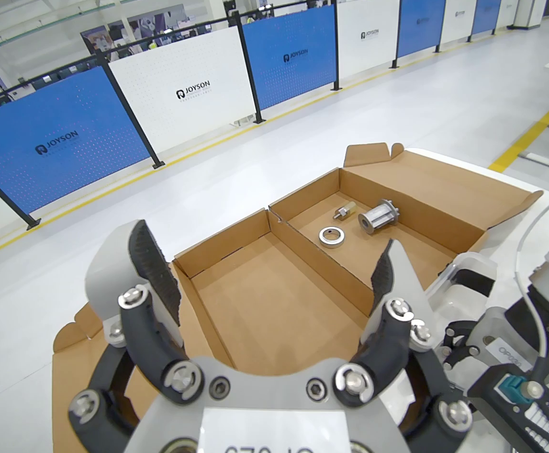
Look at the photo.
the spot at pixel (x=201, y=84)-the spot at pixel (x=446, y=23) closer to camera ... The spot at pixel (x=201, y=84)
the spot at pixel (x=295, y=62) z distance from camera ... 3.00 meters
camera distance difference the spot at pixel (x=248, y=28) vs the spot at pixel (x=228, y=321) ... 2.11 meters
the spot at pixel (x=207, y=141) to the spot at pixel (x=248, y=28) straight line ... 1.33 meters
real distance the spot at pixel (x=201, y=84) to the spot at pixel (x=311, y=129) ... 1.33 meters
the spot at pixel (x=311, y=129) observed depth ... 2.61 meters
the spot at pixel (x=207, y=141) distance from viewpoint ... 2.86 meters
